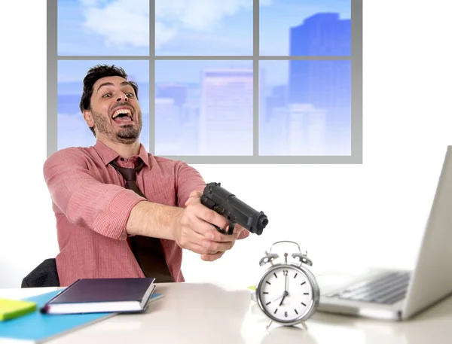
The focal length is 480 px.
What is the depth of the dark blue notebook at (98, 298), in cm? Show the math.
Endpoints: (49, 300), (150, 298)
True size: about 22.1 cm
Size in pixels = sqrt((150 - 49)^2 + (300 - 298)^2) = 101 px
Depth = focal length * true size / size in pixels = 480 * 22.1 / 101 = 105.0 cm
